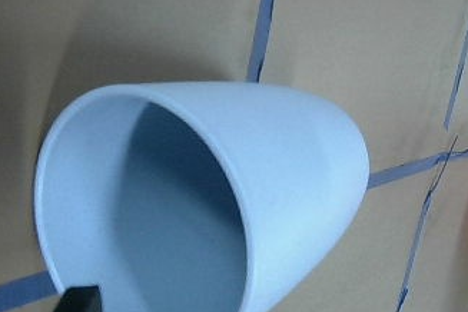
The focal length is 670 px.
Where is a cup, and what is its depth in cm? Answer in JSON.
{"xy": [191, 198], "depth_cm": 25.2}
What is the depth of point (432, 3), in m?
0.397
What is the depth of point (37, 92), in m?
0.194
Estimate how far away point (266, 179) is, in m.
0.172
